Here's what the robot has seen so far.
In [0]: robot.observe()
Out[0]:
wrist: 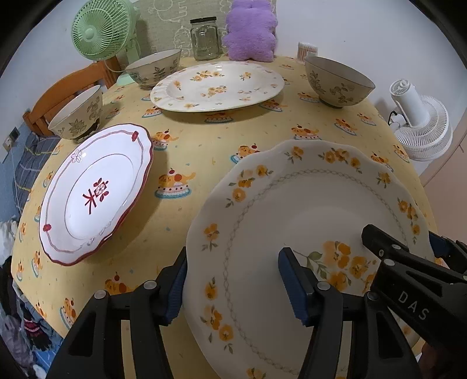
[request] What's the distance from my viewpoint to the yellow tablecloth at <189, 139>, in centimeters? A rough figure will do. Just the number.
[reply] 20
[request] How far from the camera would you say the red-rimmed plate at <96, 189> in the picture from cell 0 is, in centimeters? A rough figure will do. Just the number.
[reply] 16
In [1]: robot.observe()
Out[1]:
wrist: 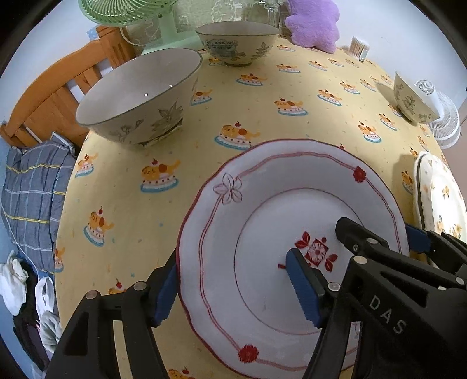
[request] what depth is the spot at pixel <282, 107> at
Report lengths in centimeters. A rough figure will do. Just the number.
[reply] 18
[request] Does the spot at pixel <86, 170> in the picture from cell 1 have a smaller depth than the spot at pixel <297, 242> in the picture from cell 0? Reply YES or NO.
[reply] NO
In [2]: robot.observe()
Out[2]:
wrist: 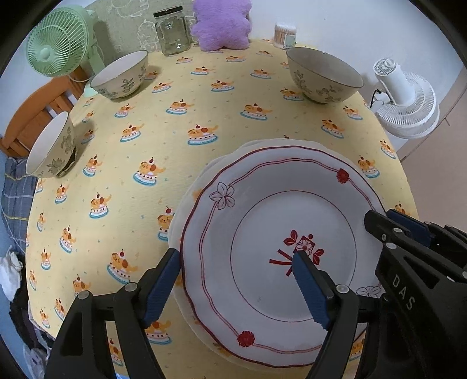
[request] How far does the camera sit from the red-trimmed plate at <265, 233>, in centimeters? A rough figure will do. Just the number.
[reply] 14
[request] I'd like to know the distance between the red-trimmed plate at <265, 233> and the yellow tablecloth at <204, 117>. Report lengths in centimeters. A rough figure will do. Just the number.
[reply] 18
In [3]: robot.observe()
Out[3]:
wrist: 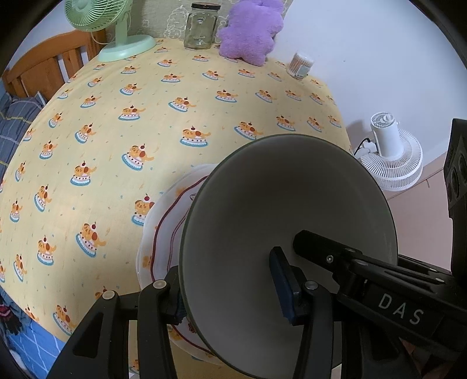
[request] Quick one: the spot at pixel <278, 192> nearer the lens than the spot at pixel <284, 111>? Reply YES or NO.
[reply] YES
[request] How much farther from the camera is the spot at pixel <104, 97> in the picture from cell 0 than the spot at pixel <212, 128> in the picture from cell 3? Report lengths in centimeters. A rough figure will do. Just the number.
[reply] 8
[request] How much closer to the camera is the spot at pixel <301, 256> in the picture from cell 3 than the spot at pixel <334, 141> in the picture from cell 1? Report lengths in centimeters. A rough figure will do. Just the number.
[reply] 4
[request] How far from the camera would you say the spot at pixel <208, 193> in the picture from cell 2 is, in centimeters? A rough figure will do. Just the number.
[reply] 13
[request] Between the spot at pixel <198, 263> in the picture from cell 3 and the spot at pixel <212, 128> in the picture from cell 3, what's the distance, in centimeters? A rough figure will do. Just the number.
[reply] 22
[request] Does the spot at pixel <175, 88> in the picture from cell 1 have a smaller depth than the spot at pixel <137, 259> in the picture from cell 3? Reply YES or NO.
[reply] YES
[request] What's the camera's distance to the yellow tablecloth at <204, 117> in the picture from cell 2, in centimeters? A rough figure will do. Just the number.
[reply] 23
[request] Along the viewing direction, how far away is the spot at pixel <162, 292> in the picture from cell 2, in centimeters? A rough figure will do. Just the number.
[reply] 8
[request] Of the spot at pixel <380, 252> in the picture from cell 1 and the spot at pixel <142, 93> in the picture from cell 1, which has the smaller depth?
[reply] spot at pixel <380, 252> in the picture from cell 1
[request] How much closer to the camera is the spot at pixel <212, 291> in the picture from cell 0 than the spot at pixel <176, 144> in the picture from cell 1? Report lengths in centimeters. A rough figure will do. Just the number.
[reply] 7
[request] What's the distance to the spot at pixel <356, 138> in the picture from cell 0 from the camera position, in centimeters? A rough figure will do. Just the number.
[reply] 20
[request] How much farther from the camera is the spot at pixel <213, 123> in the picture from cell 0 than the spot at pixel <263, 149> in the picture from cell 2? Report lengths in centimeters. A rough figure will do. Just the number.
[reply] 7
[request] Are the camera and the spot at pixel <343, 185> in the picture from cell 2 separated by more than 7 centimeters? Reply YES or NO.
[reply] YES
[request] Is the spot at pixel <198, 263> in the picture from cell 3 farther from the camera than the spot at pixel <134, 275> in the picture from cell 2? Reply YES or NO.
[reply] NO
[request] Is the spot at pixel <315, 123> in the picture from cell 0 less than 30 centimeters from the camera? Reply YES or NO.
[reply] YES
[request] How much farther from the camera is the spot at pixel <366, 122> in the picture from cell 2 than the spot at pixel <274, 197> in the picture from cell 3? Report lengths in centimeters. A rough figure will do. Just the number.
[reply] 11
